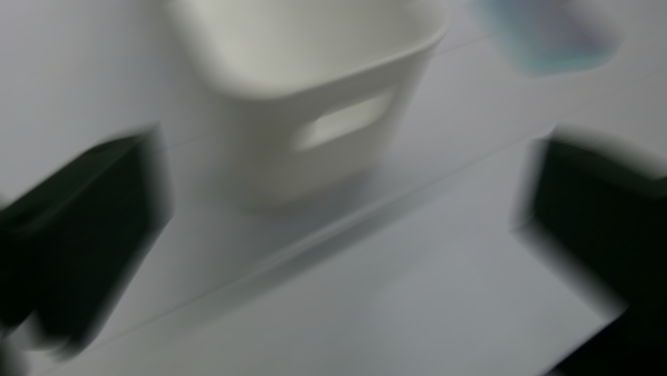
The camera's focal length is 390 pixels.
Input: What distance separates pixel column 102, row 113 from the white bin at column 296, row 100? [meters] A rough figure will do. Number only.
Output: 0.16
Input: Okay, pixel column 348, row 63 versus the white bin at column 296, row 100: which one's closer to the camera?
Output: white bin at column 296, row 100
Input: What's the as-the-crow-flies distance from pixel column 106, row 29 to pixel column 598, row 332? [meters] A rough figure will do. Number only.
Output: 0.36
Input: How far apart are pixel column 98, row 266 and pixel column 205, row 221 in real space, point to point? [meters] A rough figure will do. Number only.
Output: 0.14
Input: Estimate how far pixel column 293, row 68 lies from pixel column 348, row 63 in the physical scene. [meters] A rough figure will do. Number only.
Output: 0.05
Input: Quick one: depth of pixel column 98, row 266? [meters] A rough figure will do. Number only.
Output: 0.07
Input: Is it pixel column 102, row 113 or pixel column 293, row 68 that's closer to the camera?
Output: pixel column 102, row 113
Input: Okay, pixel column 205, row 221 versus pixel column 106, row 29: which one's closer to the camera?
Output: pixel column 205, row 221
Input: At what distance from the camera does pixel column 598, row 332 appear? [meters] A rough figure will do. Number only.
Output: 0.20
